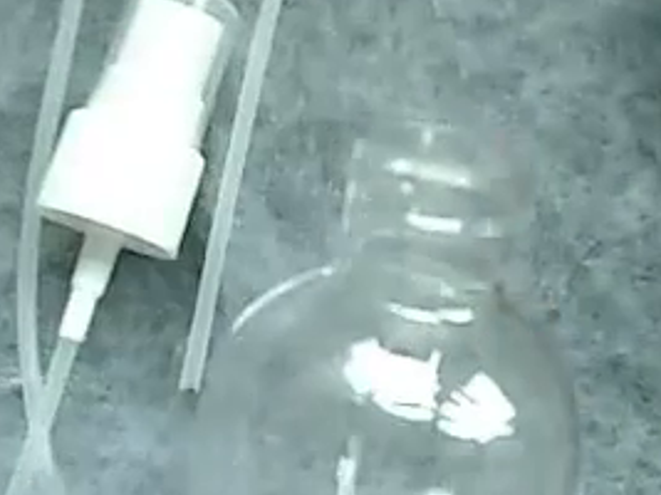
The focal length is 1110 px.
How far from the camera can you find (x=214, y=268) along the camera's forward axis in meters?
0.19

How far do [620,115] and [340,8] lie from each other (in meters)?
0.05

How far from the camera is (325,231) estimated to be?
19.0 cm

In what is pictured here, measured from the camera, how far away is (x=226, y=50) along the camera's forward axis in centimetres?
18.9

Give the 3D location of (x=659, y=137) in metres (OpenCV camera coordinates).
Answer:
(0.058, -0.019, 0.199)

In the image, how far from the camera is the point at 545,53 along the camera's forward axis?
20.0 centimetres

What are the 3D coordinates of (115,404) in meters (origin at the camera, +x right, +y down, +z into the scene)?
(-0.035, 0.026, 0.182)

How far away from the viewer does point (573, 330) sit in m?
0.19

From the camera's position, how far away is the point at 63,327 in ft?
0.58

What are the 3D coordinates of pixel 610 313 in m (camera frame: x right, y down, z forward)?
(0.049, 0.011, 0.193)

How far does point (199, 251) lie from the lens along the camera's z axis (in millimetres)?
187

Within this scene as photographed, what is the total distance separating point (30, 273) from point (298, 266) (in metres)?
0.04

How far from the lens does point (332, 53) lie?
0.641ft

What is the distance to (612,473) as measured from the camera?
0.620 feet

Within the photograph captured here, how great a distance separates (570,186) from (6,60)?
0.319 ft

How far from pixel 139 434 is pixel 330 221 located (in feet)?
0.16

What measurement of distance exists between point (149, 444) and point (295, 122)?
0.06 meters
